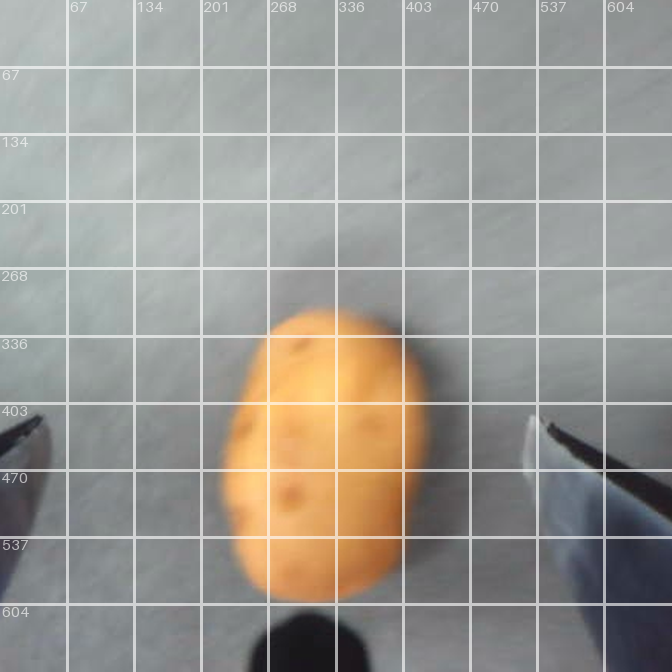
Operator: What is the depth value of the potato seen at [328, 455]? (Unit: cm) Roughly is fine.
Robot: 20 centimeters
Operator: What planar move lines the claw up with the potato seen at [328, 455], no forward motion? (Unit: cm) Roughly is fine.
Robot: 1 centimeter right, then 4 centimeters down
